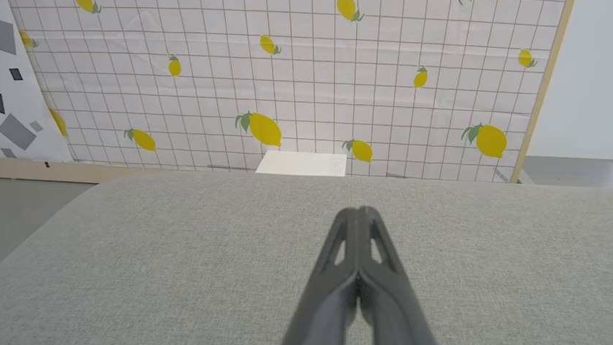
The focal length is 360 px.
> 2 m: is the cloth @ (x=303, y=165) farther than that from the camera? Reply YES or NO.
NO
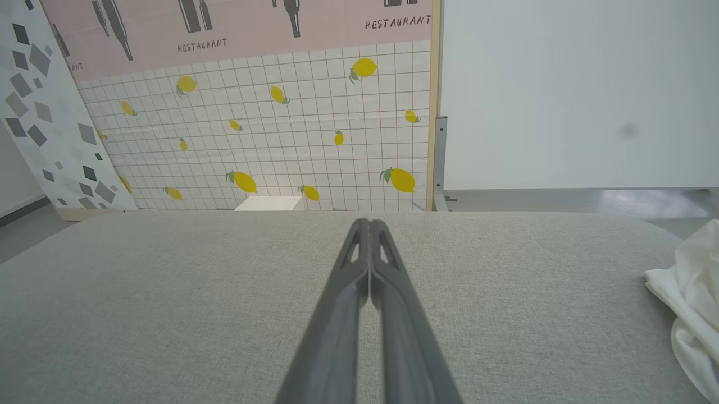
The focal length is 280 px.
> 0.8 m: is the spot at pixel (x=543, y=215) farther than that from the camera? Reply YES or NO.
NO
